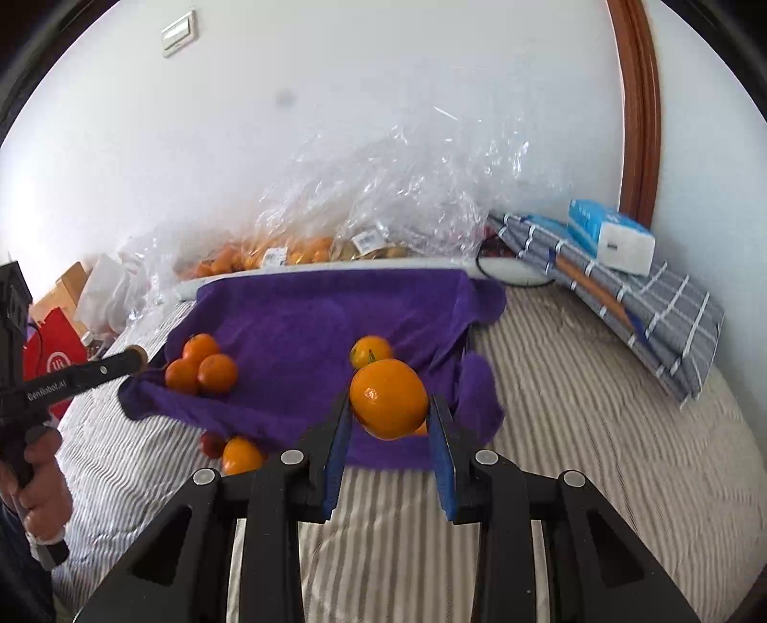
Q1. Measure the width of the orange from the image.
A1. 3.0 centimetres

Q2. The tissue pack or the red fruit: which one is nearer the camera?
A2. the red fruit

Q3. dist the tissue pack @ column 611, row 236 to the red fruit @ column 212, row 445?
A3. 45.7 centimetres

